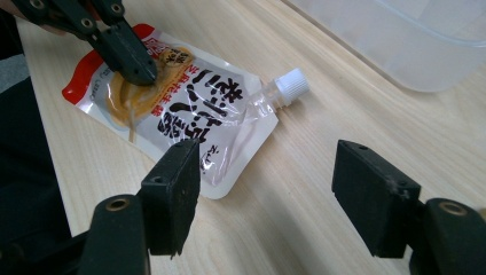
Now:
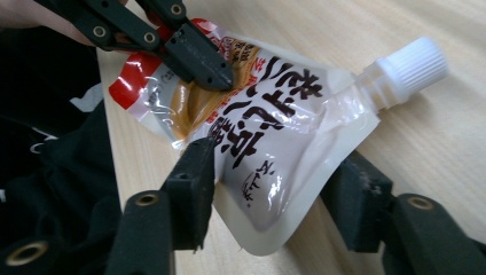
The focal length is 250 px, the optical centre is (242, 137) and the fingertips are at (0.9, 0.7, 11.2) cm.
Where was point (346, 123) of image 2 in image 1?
[260, 119]
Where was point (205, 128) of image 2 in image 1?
[153, 120]
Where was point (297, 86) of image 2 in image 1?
[226, 93]
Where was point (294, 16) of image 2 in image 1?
[223, 36]
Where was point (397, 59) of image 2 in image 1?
[284, 80]
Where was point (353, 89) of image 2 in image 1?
[262, 96]
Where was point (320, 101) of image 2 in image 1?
[241, 102]
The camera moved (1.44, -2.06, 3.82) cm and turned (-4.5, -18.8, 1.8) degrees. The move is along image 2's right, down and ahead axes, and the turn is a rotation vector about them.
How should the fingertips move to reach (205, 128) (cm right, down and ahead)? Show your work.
Same point in image 1: (153, 120)
Lens distortion: small
Corrected for the turn = (153, 120) rotated by (4.5, 18.8, -1.8) degrees = (237, 103)
Parallax in x = 237 - 205 = 32 px
Pixels from centre = 237 - 242 = -5 px
Depth = (focal length * move right - pixels from centre * move ahead) / parallax = (250 * 1.44 - (-5) * 3.82) / 32 = (360 - (-19.1)) / 32 = 379.1 / 32 = 11.8 cm
Right of the camera = (x - centre x) * depth / focal length = (205 - 242) * 11.8 / 250 = -1.7 cm
Down from the camera = (y - centre y) * depth / focal length = (128 - 137) * 11.8 / 250 = -0.4 cm
From the fingertips = (right, down, depth) - fingertips = (-1.7, -0.4, 11.8) - (0.9, 0.7, 11.2) = (-2.6, -1.1, 0.6) cm
Between the fingers? maybe
